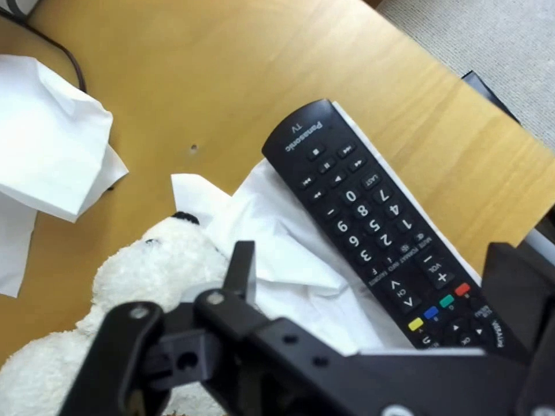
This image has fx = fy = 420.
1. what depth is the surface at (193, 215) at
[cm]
26
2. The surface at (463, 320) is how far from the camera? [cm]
23
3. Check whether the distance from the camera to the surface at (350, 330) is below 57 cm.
Yes
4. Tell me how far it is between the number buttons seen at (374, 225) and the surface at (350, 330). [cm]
7
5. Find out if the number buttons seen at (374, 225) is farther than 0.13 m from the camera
Yes
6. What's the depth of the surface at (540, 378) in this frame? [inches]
3
